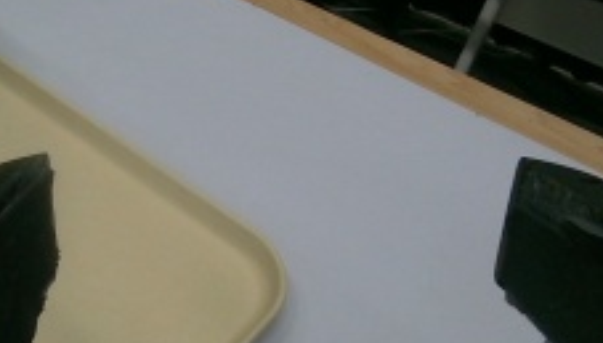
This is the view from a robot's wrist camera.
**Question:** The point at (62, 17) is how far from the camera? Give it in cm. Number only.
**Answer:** 39.5

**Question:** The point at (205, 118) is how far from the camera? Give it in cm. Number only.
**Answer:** 34.4

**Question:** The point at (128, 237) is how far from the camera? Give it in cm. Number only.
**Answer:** 25.5

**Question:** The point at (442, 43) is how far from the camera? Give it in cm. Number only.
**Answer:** 190.5

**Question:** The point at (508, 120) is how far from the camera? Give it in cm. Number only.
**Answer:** 47.2

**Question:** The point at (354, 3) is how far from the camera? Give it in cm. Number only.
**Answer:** 210.8

